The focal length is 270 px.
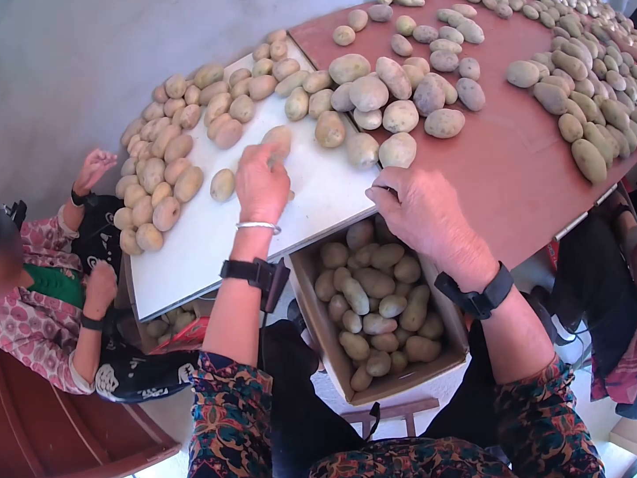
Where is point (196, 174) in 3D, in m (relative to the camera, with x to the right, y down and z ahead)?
(-0.254, -0.133, 0.512)

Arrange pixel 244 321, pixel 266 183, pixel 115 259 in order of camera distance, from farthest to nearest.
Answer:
pixel 115 259, pixel 266 183, pixel 244 321

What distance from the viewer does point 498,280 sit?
0.209 metres

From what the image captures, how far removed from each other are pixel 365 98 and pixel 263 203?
0.724 feet

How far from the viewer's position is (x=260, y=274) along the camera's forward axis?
0.319 m

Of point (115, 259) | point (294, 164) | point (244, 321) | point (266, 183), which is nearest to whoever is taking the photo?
point (244, 321)

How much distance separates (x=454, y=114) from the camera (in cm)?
36.5

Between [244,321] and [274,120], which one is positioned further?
[274,120]

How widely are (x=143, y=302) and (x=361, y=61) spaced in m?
0.675

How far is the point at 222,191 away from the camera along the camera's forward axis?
1.550 feet

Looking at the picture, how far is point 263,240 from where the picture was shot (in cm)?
32.6

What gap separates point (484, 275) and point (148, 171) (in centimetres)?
65.6

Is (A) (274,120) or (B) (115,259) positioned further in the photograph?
(B) (115,259)

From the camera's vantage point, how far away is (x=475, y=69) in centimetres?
38.3

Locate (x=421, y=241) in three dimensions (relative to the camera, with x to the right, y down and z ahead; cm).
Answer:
(9.6, 0.2, 24.1)

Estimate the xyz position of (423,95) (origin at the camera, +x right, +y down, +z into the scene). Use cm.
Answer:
(17.3, -23.8, 37.8)

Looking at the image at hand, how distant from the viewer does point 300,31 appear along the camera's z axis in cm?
56.5

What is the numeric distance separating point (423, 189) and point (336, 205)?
0.685 ft

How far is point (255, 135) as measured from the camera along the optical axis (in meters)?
0.521

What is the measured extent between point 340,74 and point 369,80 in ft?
0.257

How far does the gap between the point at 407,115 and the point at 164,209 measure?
474 mm

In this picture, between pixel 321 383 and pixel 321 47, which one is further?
pixel 321 383

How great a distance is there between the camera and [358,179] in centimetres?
43.1
